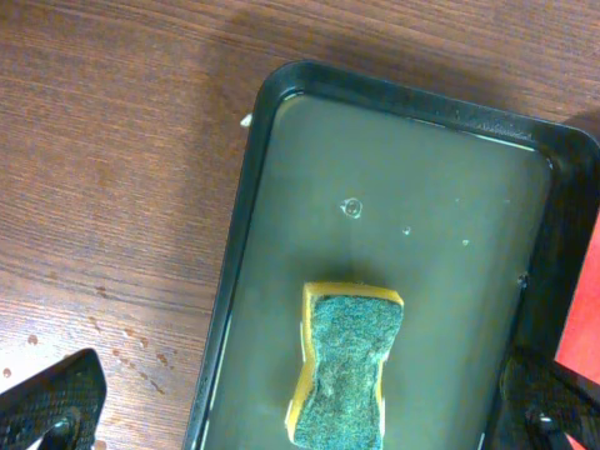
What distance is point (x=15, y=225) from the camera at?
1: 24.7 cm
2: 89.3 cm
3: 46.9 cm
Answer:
1
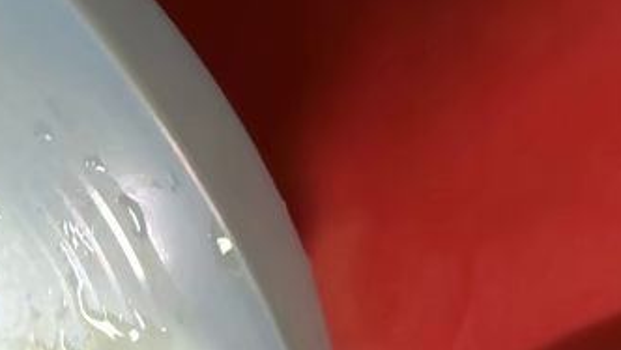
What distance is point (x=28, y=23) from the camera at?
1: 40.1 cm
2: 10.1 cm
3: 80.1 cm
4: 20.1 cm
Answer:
2
